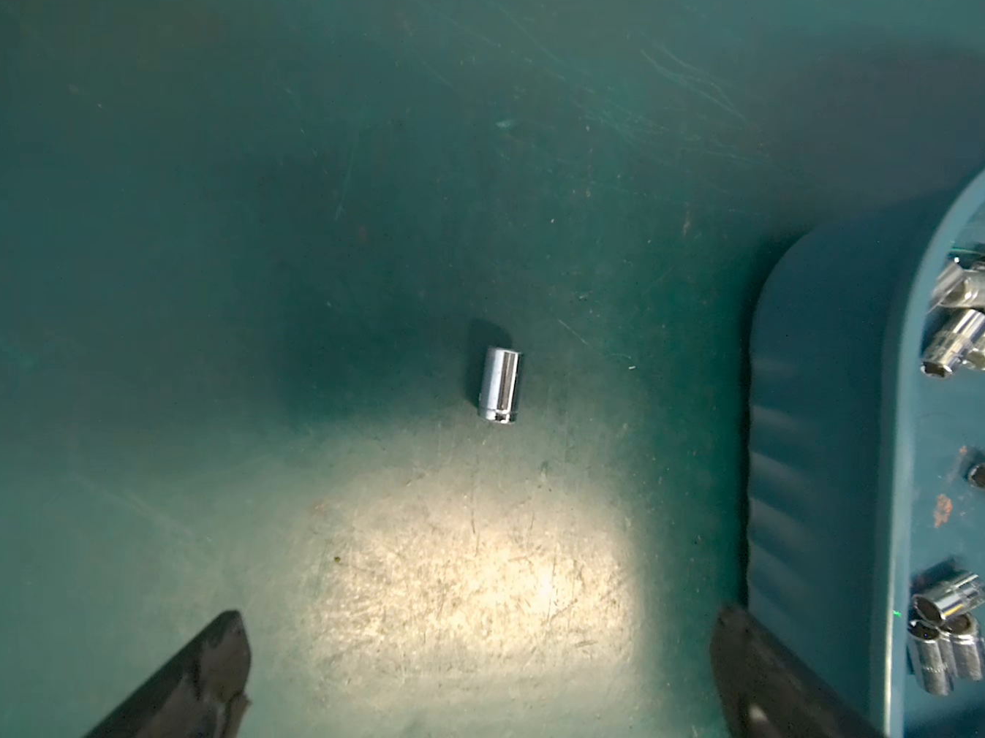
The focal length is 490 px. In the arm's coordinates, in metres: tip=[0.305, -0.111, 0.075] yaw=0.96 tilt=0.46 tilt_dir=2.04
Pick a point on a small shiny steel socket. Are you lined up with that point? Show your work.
Small shiny steel socket: at (504, 362)
Spot straight below the gripper: (439, 475)
Gap right in the image ≈ 0.019 m
Gap up in the image ≈ 0.034 m
Image right, in the arm's axes = (cos(yaw), sin(yaw)) = (cos(0.96), sin(0.96)) = (0.574, 0.819)
Image up, in the arm's axes = (-sin(yaw), cos(yaw)) = (-0.819, 0.574)
Move = gap right × image right + gap up × image up = 0.019 × (0.574, 0.819) + 0.034 × (-0.819, 0.574) = (-0.017, 0.035) m
Target = tip + move = (0.305, -0.111) + (-0.017, 0.035) = (0.288, -0.076) m
Length of the move = √((-0.017)² + 0.035²) = 0.039 m
Lined up (within 0.02 m)? 0.039 ≥ 0.02, so no
